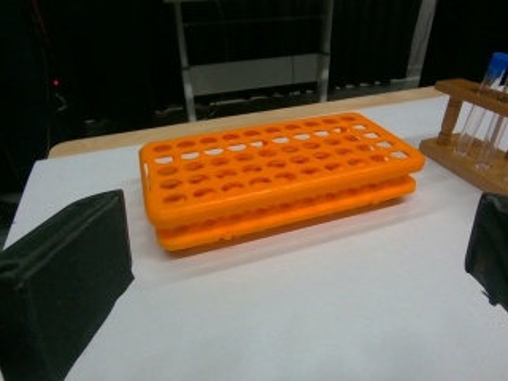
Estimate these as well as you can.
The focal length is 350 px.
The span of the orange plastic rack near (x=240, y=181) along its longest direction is 9.5 inches.
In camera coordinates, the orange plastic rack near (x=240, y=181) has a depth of 11.0 inches.
